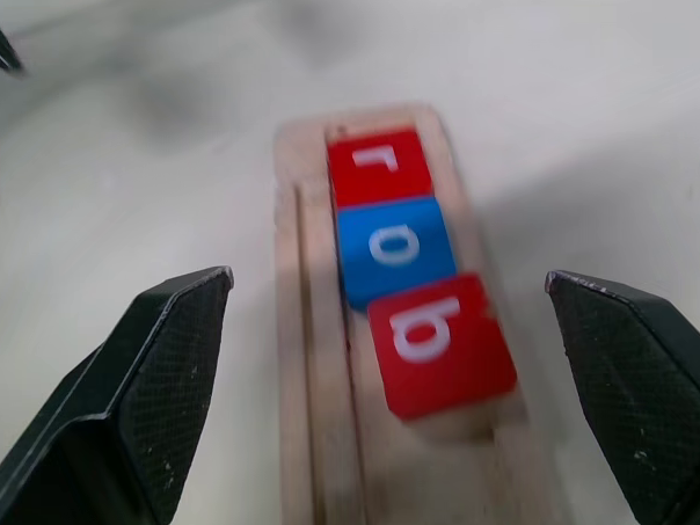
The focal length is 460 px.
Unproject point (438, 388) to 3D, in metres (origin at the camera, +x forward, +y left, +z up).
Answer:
(0.106, -0.020, -0.029)

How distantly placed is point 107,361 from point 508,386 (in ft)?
0.27

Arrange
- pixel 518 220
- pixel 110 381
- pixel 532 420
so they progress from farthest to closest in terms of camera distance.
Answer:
pixel 518 220, pixel 532 420, pixel 110 381

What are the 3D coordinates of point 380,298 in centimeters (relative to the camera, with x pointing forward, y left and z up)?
(12.2, -0.8, -1.0)

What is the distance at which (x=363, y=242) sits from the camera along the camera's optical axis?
13.3 cm

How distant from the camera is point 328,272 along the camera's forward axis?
0.14 meters

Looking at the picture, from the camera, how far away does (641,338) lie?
70mm

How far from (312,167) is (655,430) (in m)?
0.12

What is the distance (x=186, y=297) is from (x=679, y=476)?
0.255ft

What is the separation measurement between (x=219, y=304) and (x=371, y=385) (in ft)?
0.15

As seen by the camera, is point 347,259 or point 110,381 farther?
point 347,259

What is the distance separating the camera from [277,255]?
14.3cm

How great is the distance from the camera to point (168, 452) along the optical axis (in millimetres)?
68

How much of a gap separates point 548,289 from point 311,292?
0.211ft

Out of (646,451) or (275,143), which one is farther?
(275,143)

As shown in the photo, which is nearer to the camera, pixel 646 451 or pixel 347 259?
pixel 646 451

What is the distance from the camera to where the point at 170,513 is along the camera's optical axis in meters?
0.07

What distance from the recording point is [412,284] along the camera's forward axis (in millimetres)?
123

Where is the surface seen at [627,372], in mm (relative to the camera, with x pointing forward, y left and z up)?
(73, -45, -18)

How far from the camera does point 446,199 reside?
0.14 meters

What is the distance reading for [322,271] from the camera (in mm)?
136

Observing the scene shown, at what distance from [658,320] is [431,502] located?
0.06 metres

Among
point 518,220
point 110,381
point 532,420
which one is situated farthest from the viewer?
point 518,220
